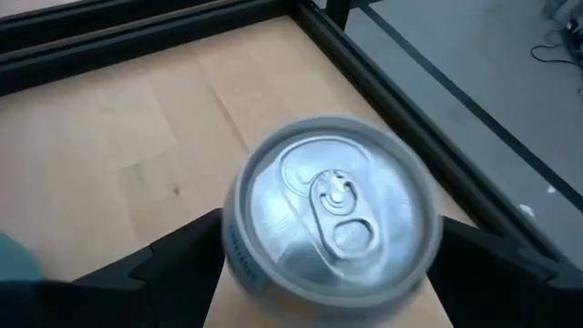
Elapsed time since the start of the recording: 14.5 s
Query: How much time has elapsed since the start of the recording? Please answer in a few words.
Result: 14.5 seconds
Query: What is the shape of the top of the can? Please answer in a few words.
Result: Round, like a circle
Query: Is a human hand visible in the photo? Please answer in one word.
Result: No
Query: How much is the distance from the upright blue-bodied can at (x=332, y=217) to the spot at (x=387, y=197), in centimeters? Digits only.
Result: 1.7
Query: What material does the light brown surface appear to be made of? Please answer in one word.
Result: Wood
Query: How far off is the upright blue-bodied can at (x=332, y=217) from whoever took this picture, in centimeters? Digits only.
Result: 7.8
